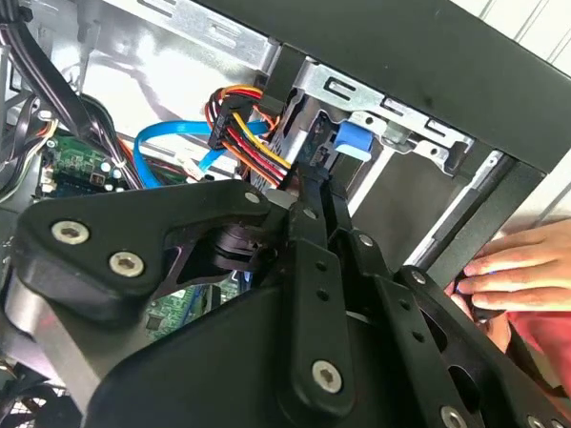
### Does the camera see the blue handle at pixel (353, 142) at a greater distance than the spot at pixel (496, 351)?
Yes.

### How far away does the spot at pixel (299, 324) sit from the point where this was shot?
I'd say 7.0 centimetres.

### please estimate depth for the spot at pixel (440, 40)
Close to 13.2 centimetres.

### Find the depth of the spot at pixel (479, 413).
Maybe 8.7 centimetres.

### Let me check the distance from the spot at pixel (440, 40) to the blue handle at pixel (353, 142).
About 5.2 centimetres apart.

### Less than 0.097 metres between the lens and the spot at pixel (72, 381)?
Yes.

